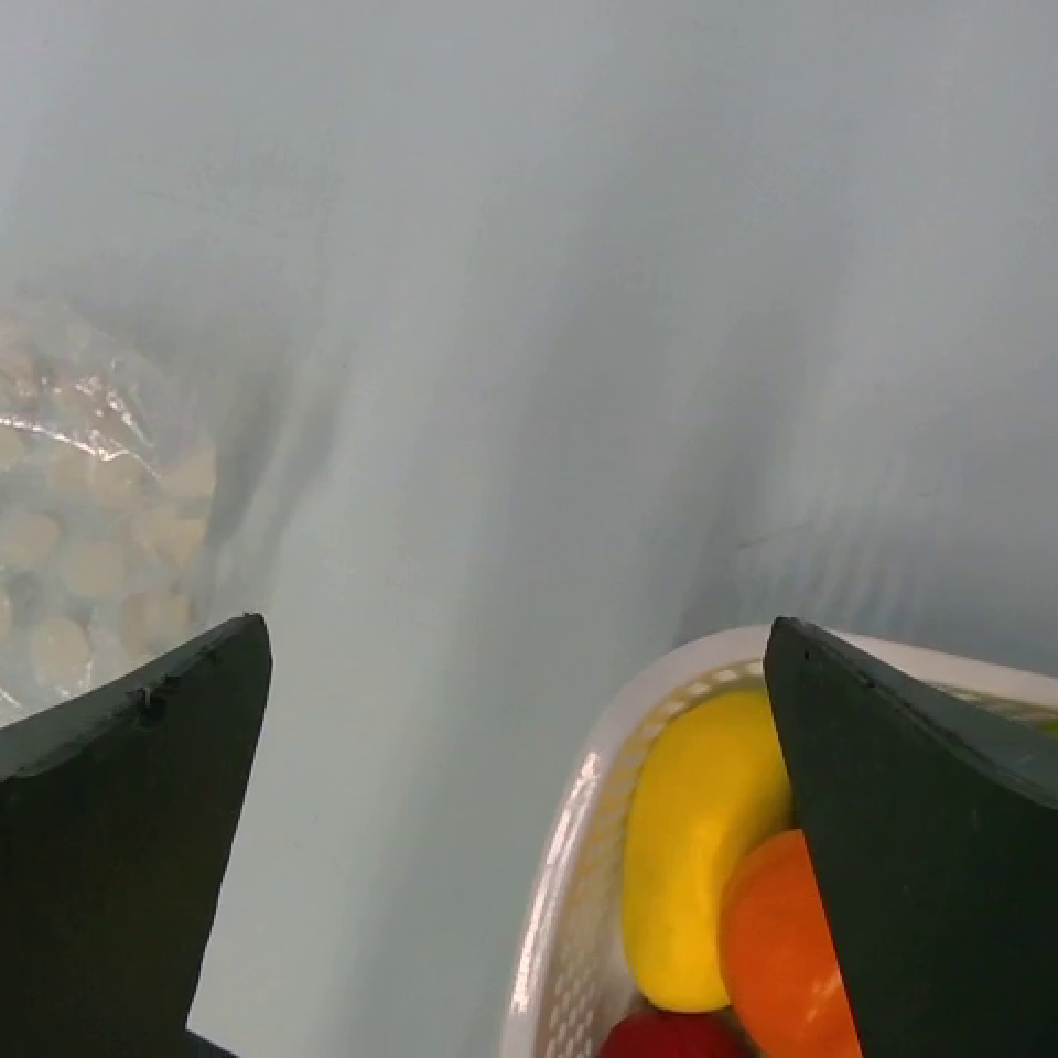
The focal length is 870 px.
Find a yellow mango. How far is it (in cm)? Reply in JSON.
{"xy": [713, 794], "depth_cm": 30.3}
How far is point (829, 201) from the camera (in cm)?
36.7
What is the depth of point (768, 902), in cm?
25.9
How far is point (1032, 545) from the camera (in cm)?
33.8
